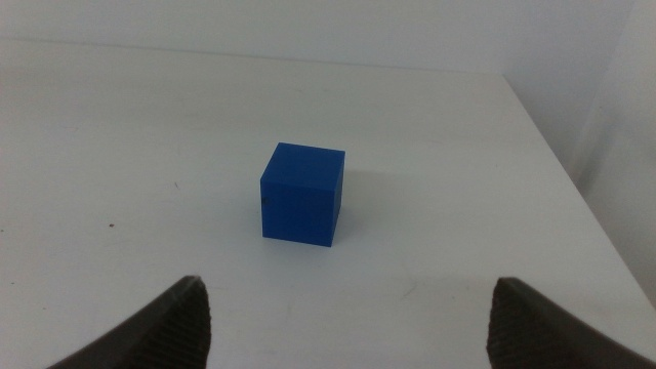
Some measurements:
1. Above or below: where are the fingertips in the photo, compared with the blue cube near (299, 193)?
The fingertips appear below the blue cube near (299, 193) in the photo.
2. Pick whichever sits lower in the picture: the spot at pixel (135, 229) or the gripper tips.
In the picture, the gripper tips appear lower than the spot at pixel (135, 229).
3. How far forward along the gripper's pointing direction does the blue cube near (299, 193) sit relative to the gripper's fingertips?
Close to 179 millimeters.
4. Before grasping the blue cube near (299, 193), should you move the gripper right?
No.
